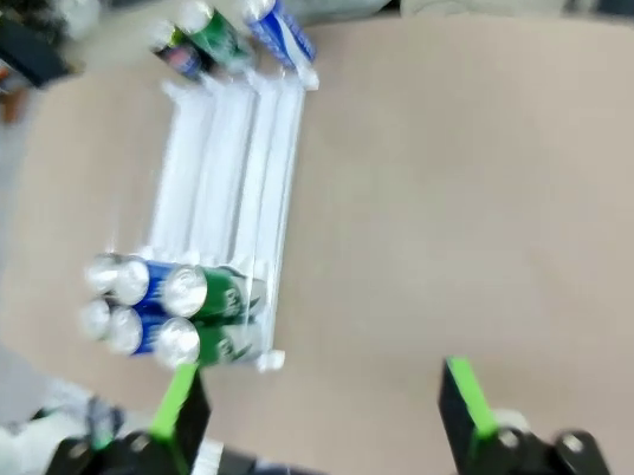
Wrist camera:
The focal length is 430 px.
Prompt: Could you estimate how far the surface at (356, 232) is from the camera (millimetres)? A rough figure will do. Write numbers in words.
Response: Four hundred ninety-nine millimetres.

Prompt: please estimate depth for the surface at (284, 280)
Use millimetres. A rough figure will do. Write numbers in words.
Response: Five hundred twenty-one millimetres.

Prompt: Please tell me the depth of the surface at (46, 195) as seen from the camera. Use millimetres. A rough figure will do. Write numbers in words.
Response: Seven hundred forty-three millimetres.

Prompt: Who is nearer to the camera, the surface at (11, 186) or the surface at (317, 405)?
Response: The surface at (317, 405).

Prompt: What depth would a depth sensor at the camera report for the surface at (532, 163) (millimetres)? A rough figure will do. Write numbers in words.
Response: Four hundred thirty-seven millimetres.

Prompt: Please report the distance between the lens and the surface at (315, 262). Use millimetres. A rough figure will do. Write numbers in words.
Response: Five hundred ten millimetres.

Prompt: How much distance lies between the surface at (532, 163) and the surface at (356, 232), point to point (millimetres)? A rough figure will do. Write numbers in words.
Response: Two hundred nineteen millimetres.

